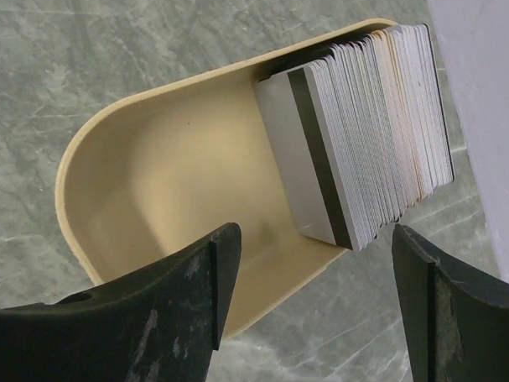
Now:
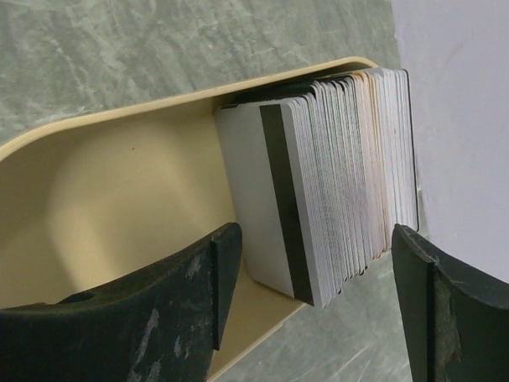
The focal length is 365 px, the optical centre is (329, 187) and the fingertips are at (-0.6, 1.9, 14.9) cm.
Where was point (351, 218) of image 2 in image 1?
[381, 170]
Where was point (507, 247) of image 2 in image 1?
out of view
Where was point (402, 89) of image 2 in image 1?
[422, 43]
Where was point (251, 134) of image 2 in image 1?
[284, 102]
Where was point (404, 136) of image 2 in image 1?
[430, 88]
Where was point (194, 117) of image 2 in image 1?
[236, 92]
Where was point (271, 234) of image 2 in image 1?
[310, 191]
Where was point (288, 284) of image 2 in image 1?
[330, 233]
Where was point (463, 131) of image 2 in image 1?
[503, 82]
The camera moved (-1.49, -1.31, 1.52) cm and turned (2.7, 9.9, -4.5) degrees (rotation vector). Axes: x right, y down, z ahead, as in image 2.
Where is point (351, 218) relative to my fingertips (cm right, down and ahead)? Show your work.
Match in image 1: (381, 170)
Lens distortion: small
Corrected for the turn = (381, 170) rotated by (-2.7, -9.9, 4.5) degrees = (318, 189)
Parallax in x = 318 − 351 = -33 px
Pixels from centre = 318 − 329 = -11 px
Depth = (focal length × move right − pixels from centre × move ahead) / parallax = (365 × (-1.49) − (-11) × 1.52) / (-33) = (-543.85 − (-16.72)) / (-33) = -527.13 / (-33) = 16.0 cm
Right of the camera = (x − centre x) × depth / focal length = (351 − 329) × 16.0 / 365 = 1.0 cm
Down from the camera = (y − centre y) × depth / focal length = (218 − 187) × 16.0 / 365 = 1.4 cm
Offset = (right, down, depth) − fingertips = (1.0, 1.4, 16.0) − (-0.6, 1.9, 14.9) = (1.6, -0.5, 1.1) cm
If I closed now, would that point be between the fingertips? maybe
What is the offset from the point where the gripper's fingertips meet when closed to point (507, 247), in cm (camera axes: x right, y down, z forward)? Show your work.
Match in image 1: out of view, so can't triangulate
Estimated depth ≈ 28.5 cm
Right of the camera = (x − centre x) × depth / focal length = (507 − 329) × 28.5 / 365 = 13.9 cm
Down from the camera = (y − centre y) × depth / focal length = (247 − 187) × 28.5 / 365 = 4.7 cm
Offset = (right, down, depth) − fingertips = (13.9, 4.7, 28.5) − (-0.6, 1.9, 14.9) = (14.5, 2.8, 13.6) cm
If I closed now, would that point be between the fingertips? no
